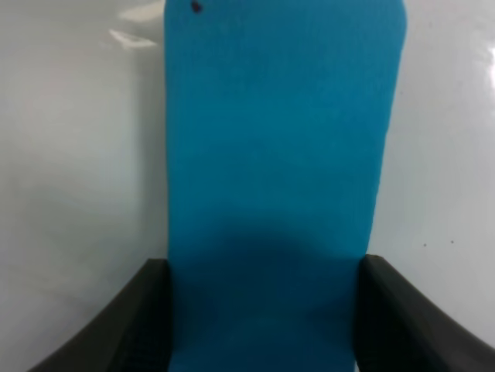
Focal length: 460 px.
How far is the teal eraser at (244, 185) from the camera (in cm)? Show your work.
Real size ≈ 4.7 cm
Edge pixels: (168, 185), (377, 185)
Size in pixels = 377 - 168 = 209 px
Distance from the camera = focal length * real size / size in pixels = 460 * 4.7 / 209 = 10.3 cm
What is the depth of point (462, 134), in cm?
11.6
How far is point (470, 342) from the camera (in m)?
0.080
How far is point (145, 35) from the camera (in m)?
0.111
